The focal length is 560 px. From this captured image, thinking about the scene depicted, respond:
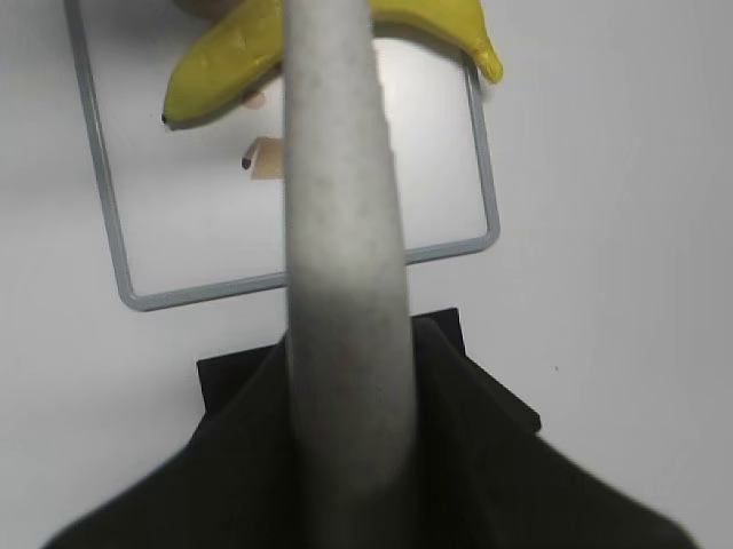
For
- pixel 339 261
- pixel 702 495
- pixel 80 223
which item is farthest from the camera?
pixel 702 495

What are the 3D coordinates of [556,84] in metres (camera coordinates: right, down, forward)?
(0.112, -0.101, 0.338)

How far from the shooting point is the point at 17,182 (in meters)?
0.319

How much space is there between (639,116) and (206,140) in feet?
0.845

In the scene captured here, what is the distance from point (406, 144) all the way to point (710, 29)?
0.651ft

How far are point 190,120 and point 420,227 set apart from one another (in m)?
0.145

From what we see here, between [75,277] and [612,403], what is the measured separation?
33.1 cm

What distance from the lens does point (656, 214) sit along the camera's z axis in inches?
13.67

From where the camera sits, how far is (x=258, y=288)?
0.328 meters

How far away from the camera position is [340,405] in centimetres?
8.5

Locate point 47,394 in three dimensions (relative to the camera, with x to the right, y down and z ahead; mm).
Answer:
(-185, 81, 327)

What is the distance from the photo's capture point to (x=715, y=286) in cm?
35.4

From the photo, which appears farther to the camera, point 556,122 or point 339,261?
point 556,122

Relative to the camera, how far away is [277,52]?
11.66 inches

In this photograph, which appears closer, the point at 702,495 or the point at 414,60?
the point at 414,60

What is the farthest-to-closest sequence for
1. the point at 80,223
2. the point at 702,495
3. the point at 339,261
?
the point at 702,495, the point at 80,223, the point at 339,261

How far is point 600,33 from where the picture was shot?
337 mm

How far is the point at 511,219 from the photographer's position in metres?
0.341

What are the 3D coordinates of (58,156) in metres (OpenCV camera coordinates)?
(-0.175, -0.055, 0.320)

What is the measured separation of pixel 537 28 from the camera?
33.5cm

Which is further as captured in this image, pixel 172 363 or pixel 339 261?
pixel 172 363

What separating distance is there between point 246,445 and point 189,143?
275 mm

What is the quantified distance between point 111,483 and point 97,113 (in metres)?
0.214
